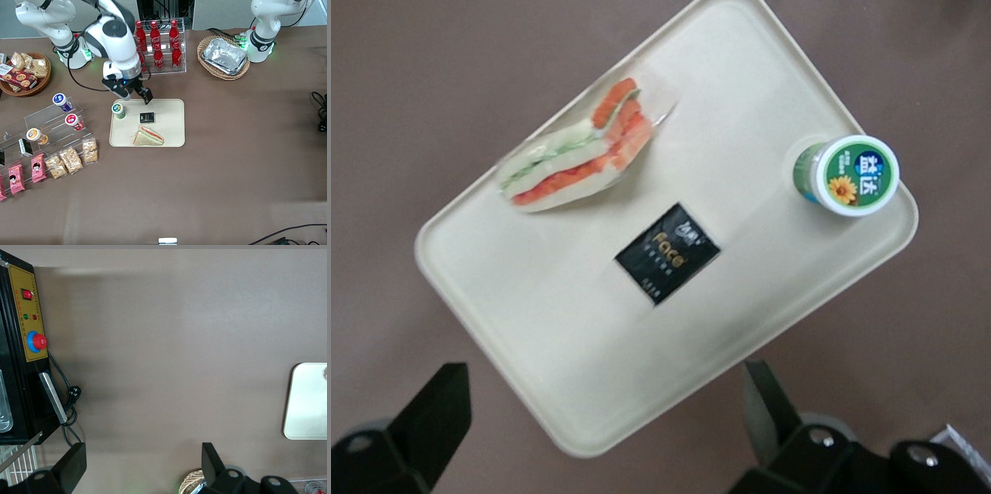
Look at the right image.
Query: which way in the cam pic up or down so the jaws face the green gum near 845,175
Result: Up, toward the green gum near 845,175.
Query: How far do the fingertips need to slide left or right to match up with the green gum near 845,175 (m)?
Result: Something like 0.146 metres to the right.
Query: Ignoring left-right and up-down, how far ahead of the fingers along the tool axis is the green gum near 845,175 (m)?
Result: About 0.164 metres.
